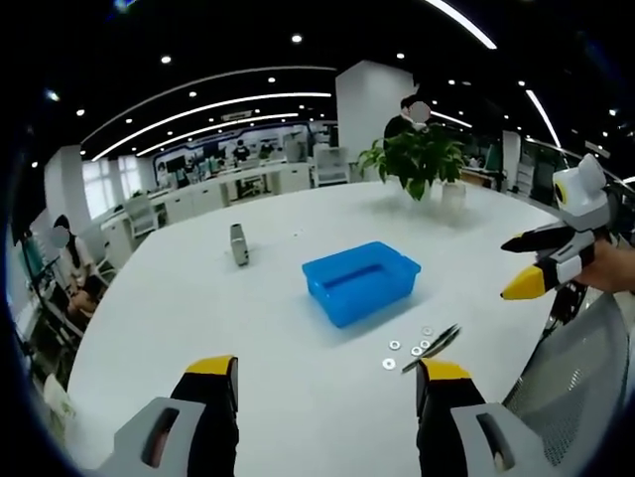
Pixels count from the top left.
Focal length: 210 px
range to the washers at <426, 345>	10 inches
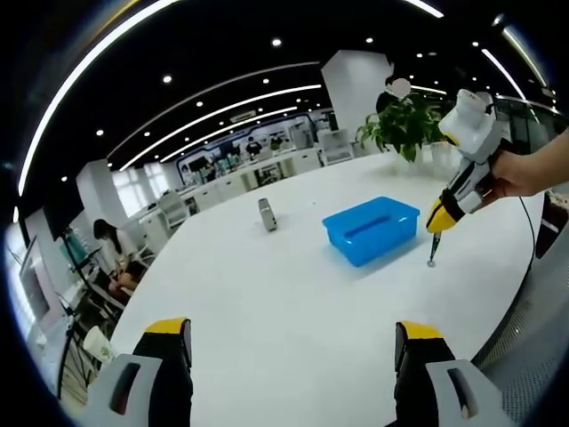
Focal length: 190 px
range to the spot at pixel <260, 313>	11 inches
